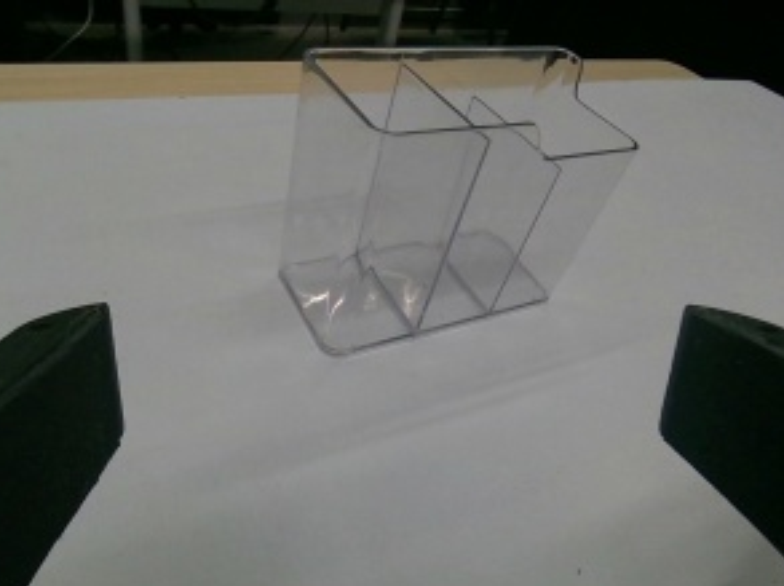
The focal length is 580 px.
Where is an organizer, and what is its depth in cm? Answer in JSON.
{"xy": [458, 167], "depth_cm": 19.0}
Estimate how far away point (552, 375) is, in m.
0.252
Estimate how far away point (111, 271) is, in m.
0.251
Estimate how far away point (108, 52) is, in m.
1.647
